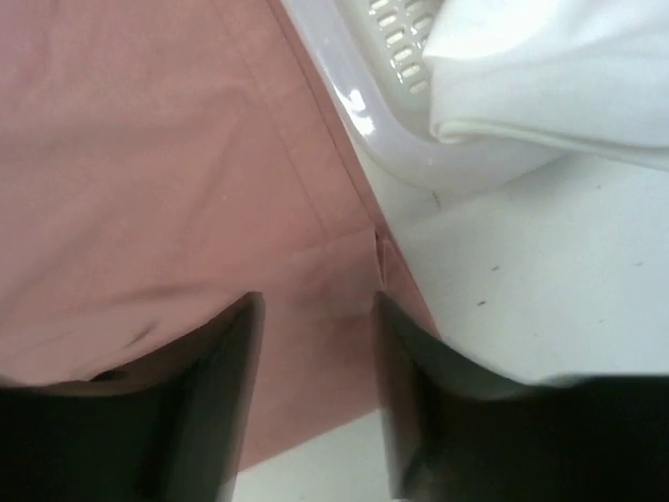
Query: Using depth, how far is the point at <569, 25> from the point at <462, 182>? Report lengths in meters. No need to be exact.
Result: 0.07 m
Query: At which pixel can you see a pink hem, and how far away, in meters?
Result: <315, 131>, 0.23 m
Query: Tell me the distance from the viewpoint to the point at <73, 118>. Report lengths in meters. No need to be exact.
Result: 0.23 m
